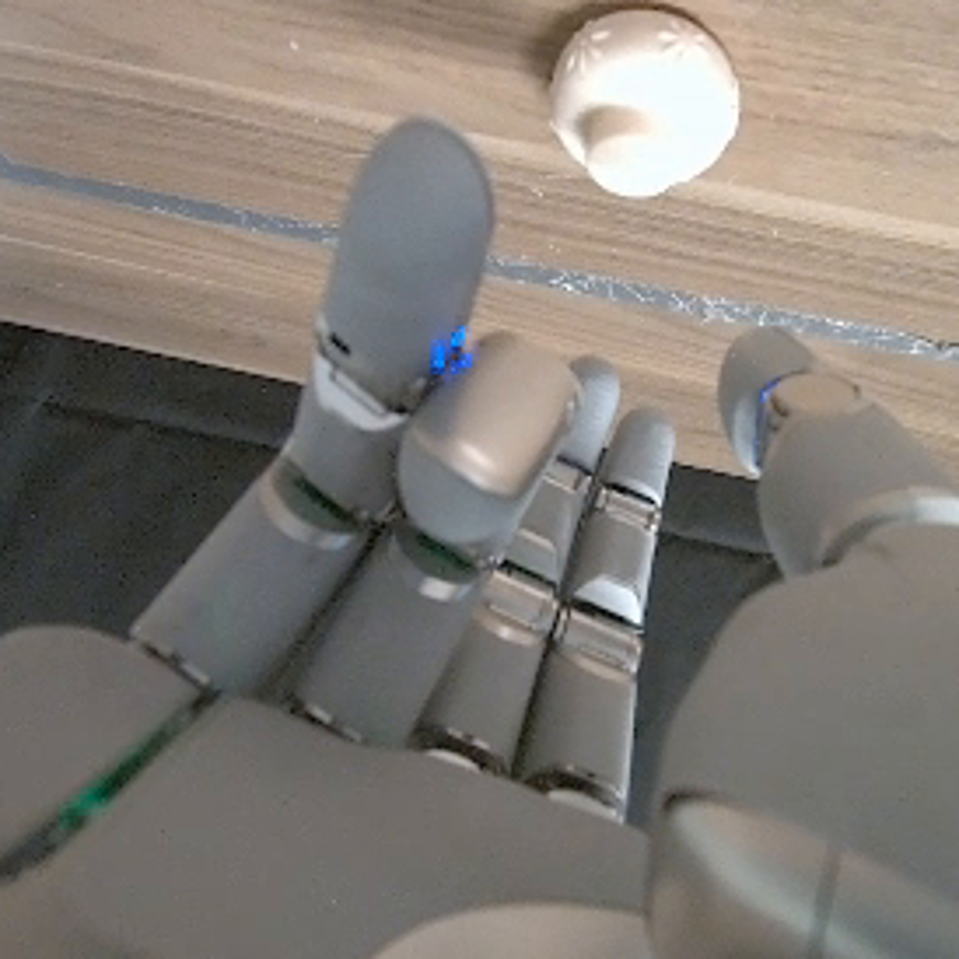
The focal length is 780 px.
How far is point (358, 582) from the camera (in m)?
0.103
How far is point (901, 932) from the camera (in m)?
0.048
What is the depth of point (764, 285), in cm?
30.4
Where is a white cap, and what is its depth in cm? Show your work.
Pixel: (642, 75)
Edge pixels: (554, 103), (736, 103)
Span in pixels = 736 - 554 = 182 px
Actual span ≈ 4.6 cm
Distance = focal length * actual span / span in pixels = 780 * 4.6 / 182 = 19.7 cm
